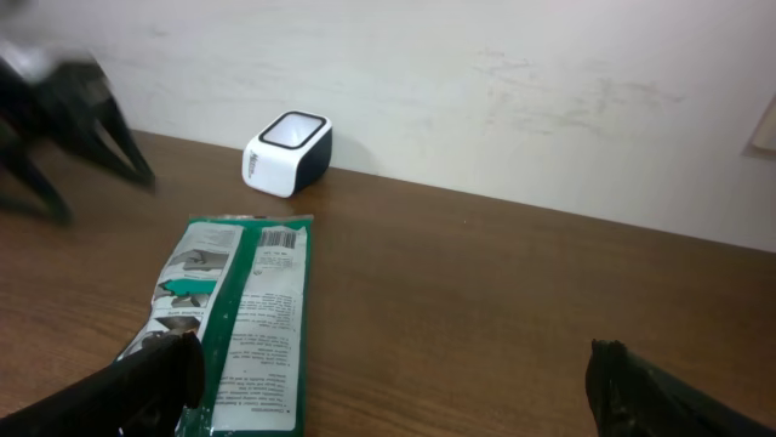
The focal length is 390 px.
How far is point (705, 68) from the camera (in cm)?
47.1
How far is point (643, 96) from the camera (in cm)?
50.1
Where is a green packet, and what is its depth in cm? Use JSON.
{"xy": [230, 291], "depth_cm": 33.4}
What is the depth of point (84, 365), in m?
0.28
